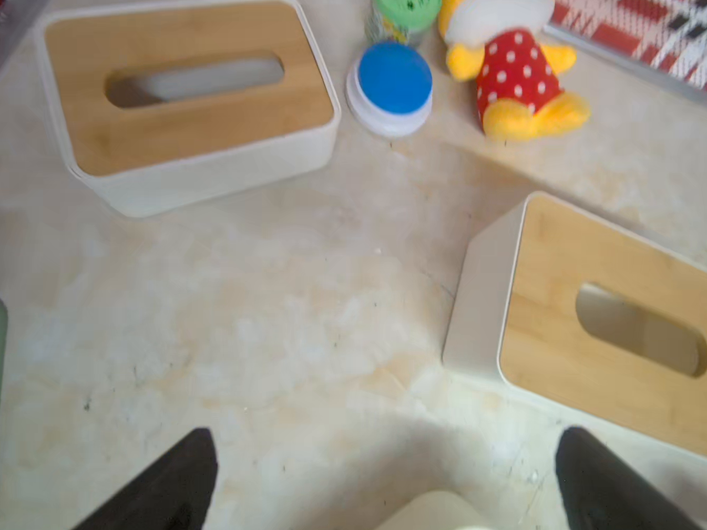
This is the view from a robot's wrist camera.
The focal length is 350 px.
Which of pixel (622, 51) and pixel (11, 456) is at the greater distance from the camera?
pixel (622, 51)

what is distance of pixel (116, 440) to the camera
261 millimetres

When you look at this photo, can you tell me which of the two, pixel (495, 371) or pixel (453, 404), is positioned farther away from the camera that took it?
pixel (453, 404)

Figure out whether pixel (162, 146) or pixel (327, 158) is nearer the camera.
pixel (162, 146)

Please estimate how far pixel (495, 371) lies from pixel (11, 456).
311 millimetres

